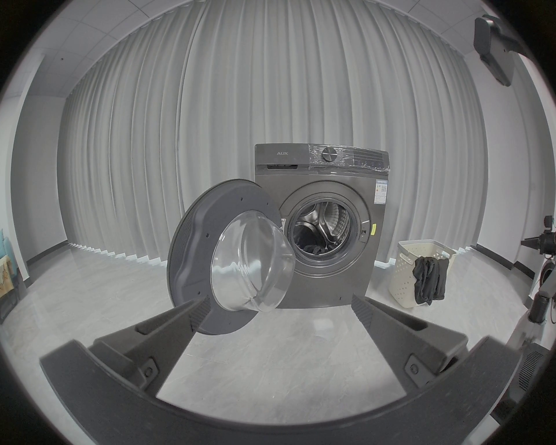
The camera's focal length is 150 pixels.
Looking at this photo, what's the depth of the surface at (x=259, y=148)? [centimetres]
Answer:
56 cm.
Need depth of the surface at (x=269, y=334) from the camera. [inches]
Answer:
25 in.
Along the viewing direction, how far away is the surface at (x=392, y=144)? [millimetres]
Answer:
910 mm.
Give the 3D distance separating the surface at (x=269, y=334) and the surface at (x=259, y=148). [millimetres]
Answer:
846 mm.
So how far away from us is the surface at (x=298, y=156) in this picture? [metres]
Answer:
0.56 m.
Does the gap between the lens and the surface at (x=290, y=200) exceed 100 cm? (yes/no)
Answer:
No.
